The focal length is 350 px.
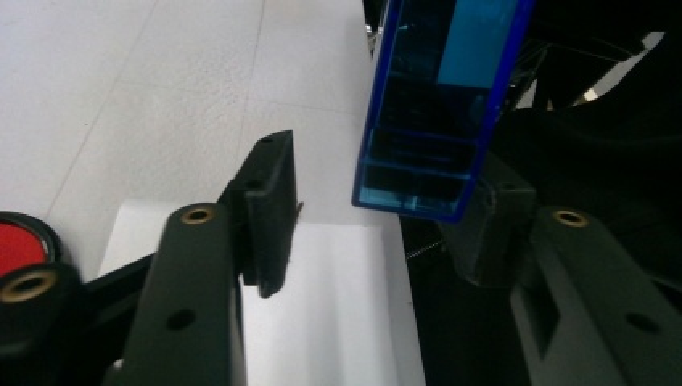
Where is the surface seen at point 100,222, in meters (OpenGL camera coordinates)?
(-0.131, -0.016, -0.188)

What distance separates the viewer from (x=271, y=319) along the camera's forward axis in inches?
7.02

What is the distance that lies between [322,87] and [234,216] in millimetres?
230

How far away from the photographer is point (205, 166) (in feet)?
0.732

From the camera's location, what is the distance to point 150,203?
20.1cm

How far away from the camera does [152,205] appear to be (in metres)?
0.200

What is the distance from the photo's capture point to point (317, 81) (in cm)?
29.7

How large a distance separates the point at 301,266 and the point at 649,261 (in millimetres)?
213

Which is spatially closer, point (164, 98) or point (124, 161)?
point (124, 161)

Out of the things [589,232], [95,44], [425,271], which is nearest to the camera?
[589,232]

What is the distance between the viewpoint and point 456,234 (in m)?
0.099

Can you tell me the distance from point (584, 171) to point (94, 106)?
0.363 m

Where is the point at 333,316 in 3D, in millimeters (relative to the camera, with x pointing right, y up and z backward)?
(-4, -66, -186)

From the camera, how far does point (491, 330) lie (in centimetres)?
21.1

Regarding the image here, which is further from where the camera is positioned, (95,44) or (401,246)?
(95,44)

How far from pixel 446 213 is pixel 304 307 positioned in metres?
0.117

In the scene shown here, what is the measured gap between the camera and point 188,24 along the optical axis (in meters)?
0.304

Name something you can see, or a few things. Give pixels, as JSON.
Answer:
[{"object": "stamp", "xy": [435, 103]}]
